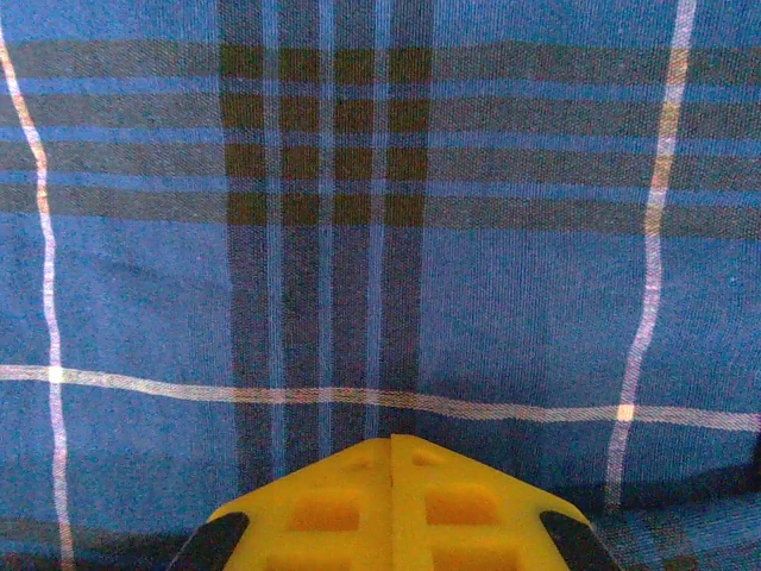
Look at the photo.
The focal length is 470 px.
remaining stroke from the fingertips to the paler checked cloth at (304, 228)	0.023 metres
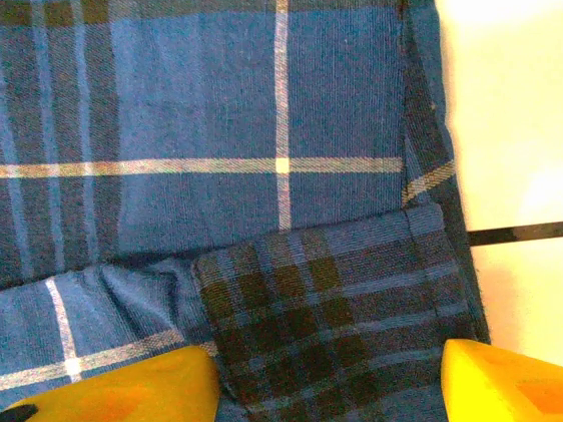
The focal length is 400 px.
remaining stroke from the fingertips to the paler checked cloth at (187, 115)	0.035 metres
